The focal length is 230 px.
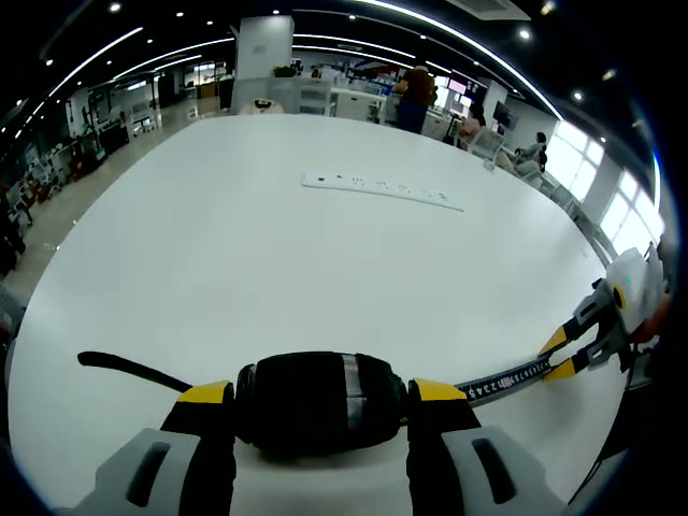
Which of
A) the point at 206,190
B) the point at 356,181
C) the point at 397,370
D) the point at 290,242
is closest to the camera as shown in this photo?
the point at 397,370

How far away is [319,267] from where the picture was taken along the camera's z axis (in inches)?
8.83

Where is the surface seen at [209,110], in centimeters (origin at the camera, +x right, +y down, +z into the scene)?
(-264.4, -353.9, 347.4)

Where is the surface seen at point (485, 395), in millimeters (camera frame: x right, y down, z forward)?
(133, 105, 142)

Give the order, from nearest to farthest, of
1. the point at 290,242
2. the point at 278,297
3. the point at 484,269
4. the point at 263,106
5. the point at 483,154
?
1. the point at 278,297
2. the point at 290,242
3. the point at 484,269
4. the point at 263,106
5. the point at 483,154

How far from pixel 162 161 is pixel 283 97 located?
1.148 meters

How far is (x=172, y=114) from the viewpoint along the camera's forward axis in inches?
124.69

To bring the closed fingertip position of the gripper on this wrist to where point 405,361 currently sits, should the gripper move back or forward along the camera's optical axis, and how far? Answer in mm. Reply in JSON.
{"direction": "forward", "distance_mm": 55}

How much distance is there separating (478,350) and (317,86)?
2.998 m

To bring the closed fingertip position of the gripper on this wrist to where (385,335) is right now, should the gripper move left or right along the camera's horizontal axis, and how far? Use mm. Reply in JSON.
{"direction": "right", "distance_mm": 43}

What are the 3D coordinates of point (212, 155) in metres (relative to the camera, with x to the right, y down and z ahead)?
(-0.249, -0.247, 0.385)

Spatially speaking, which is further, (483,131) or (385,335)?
(483,131)

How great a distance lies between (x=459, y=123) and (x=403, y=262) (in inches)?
141.10

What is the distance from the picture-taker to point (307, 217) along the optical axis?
0.273 meters

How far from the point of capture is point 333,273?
8.71 inches

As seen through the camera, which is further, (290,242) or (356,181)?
(356,181)

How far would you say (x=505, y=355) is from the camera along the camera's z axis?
18.1cm

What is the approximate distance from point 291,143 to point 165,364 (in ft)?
1.599

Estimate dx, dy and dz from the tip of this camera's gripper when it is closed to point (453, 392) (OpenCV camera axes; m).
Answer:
(0.050, -0.006, -0.036)

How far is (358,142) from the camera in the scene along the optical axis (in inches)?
20.55

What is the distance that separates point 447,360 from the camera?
0.174 metres

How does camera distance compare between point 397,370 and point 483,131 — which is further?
point 483,131

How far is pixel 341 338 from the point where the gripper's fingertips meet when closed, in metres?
0.064

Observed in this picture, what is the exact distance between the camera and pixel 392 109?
247.1 centimetres

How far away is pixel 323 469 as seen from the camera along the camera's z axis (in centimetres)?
11.0

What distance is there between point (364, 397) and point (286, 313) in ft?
0.401

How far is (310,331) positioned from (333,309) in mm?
30
